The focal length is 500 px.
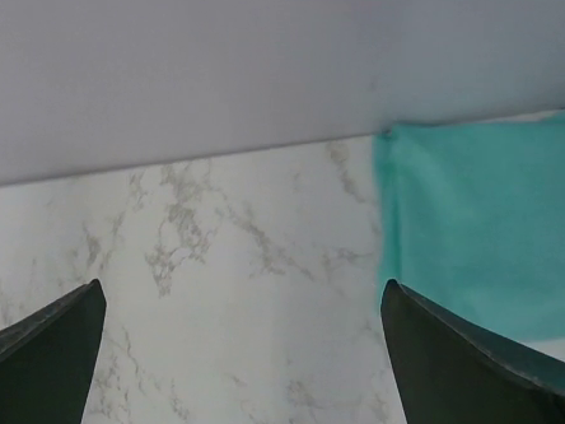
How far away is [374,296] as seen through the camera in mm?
424

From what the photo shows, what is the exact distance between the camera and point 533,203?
398 mm

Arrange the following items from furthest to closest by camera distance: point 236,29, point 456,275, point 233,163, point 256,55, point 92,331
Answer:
point 233,163
point 456,275
point 256,55
point 236,29
point 92,331

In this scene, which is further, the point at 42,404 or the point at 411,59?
the point at 411,59

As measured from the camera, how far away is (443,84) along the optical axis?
40.1 cm

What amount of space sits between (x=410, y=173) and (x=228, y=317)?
20.1 centimetres

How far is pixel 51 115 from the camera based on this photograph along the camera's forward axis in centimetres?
41.9

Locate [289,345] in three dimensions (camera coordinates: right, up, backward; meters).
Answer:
(0.006, -0.114, -0.425)

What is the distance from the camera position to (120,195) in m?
0.51

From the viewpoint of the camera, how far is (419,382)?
0.12 m

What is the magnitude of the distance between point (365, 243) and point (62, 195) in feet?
1.07

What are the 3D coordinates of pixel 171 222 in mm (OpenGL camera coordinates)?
(-110, -10, -487)

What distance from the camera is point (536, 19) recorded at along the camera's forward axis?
33.4cm

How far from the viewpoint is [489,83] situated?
1.317 ft

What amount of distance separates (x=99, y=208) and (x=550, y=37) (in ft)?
1.38

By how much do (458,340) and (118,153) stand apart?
0.45 meters

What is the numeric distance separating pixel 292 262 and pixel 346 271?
49 mm

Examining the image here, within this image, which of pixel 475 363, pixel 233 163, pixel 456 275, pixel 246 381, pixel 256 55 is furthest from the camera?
pixel 233 163

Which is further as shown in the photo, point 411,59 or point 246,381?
point 246,381

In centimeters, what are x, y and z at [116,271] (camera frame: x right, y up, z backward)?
(-16.5, -5.9, -48.2)

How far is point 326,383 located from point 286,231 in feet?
0.45

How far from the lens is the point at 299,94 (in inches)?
15.97

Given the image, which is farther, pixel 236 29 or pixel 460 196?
pixel 460 196
